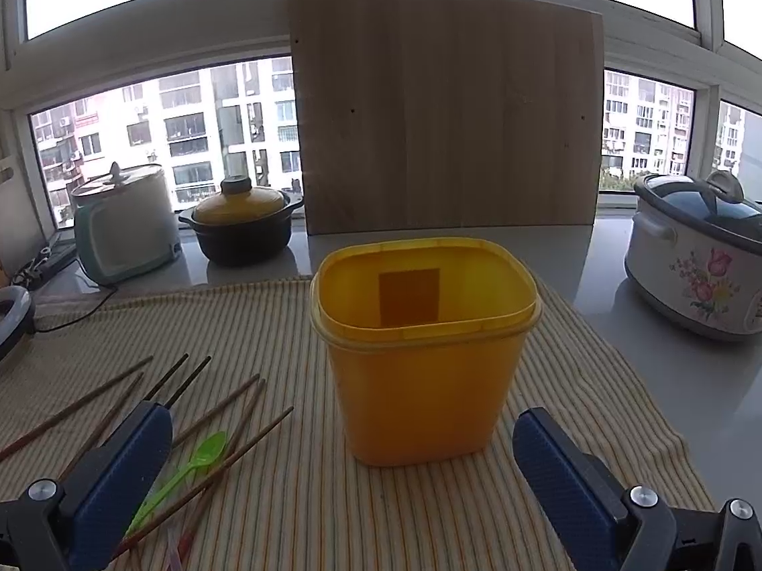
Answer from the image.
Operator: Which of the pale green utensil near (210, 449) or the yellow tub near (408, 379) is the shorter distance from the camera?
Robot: yellow tub
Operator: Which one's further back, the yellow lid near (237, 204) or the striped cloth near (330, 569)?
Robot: yellow lid
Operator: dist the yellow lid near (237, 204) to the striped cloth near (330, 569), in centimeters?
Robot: 49.9
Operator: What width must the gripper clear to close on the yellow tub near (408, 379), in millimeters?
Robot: 117
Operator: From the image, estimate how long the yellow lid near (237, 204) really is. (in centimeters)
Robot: 12.9
